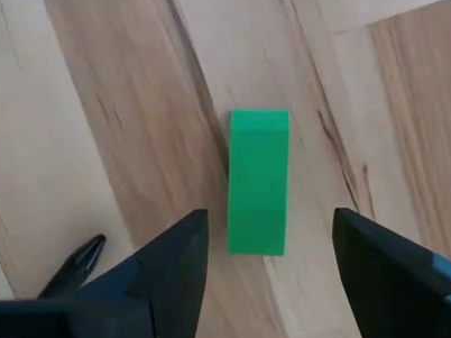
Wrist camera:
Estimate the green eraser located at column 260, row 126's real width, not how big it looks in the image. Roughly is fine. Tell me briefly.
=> The estimated width of the green eraser located at column 260, row 126 is 0.02 metres.
